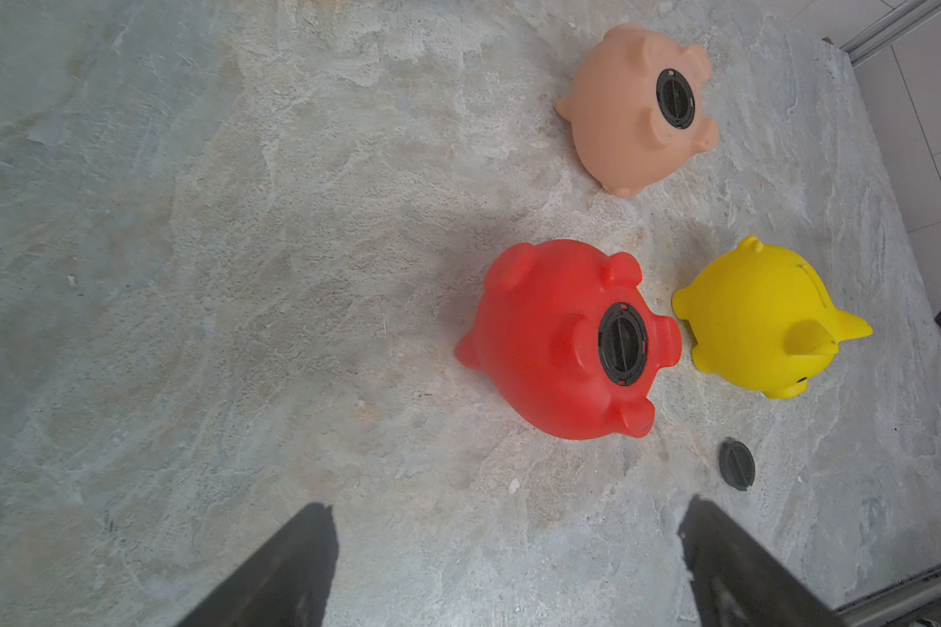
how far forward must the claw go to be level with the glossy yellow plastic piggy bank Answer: roughly 224 mm
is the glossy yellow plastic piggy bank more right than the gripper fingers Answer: yes
